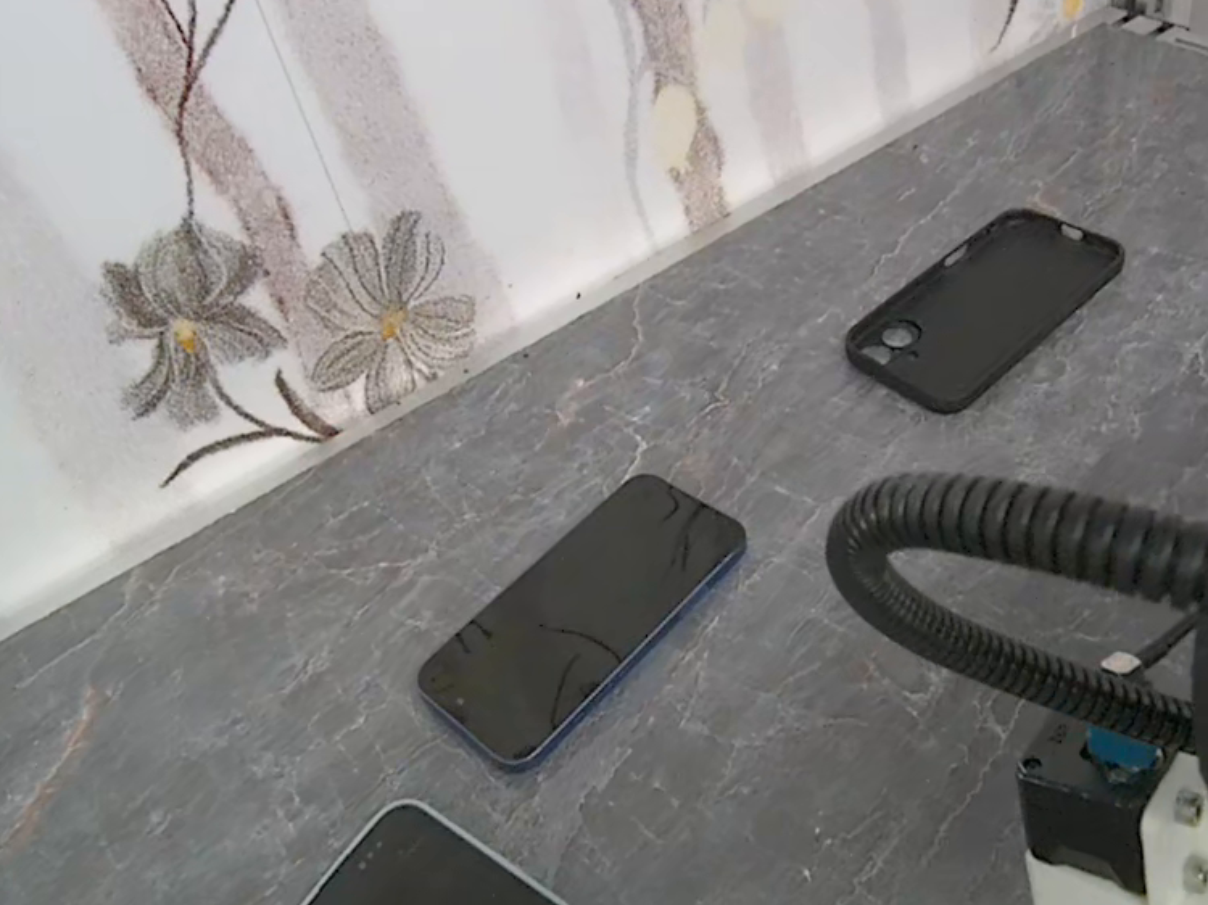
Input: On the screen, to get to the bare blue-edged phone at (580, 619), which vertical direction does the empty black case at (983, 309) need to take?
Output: Down.
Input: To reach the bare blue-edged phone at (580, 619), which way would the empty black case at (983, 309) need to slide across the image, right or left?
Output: Left.
